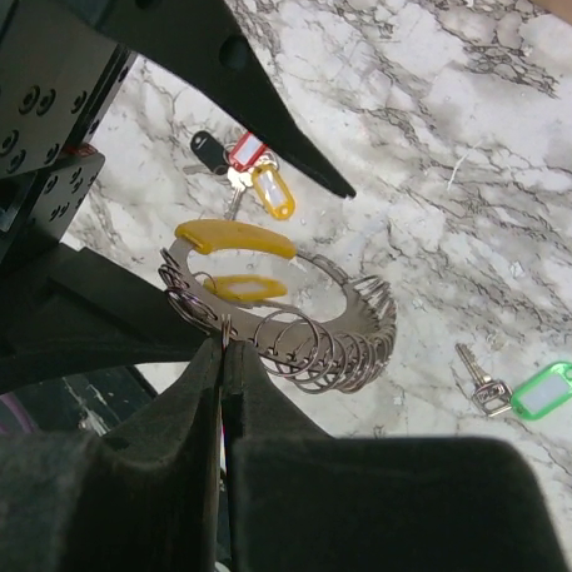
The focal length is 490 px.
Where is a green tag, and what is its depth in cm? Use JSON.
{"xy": [561, 381], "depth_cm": 31.9}
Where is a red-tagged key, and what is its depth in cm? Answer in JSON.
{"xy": [240, 155], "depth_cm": 40.8}
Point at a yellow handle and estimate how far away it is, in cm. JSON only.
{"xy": [210, 234], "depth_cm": 21.2}
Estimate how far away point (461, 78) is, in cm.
34.5
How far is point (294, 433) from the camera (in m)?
0.077
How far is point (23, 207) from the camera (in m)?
0.138
